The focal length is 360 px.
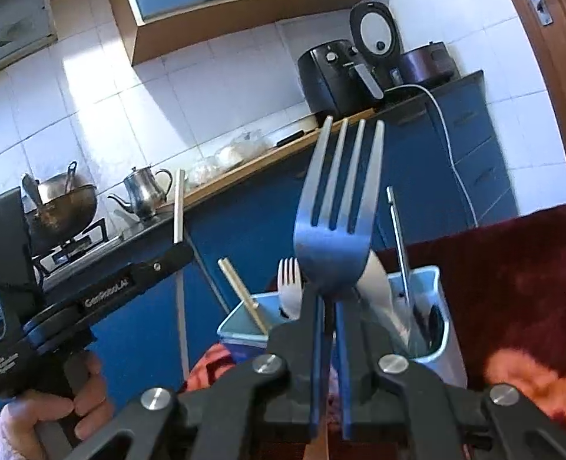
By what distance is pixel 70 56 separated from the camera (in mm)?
1032

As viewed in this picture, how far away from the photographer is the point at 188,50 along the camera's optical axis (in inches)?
48.25

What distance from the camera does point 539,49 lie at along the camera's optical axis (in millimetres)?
911

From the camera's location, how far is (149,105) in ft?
3.873

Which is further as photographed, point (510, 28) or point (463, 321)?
point (510, 28)

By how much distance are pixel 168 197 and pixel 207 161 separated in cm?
18.8

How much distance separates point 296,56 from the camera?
4.662 feet

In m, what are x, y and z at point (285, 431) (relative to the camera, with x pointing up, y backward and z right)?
(-0.043, -0.069, -0.001)

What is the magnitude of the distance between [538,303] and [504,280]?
0.066m

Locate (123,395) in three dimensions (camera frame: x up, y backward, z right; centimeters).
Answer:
(-37.1, -69.1, -36.2)

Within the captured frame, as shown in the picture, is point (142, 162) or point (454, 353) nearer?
point (454, 353)

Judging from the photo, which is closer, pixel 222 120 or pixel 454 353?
pixel 454 353

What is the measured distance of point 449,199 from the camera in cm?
112.4

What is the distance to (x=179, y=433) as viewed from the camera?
6.7cm

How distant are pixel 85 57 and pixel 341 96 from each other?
0.947 metres

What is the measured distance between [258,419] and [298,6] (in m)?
1.541

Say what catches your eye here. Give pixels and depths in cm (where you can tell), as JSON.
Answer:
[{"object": "metal fork", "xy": [343, 223]}, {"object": "small white fork", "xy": [289, 280], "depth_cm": 32.5}, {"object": "wooden chopstick", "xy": [243, 295], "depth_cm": 35.3}]

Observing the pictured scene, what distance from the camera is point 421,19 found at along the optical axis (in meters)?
1.272
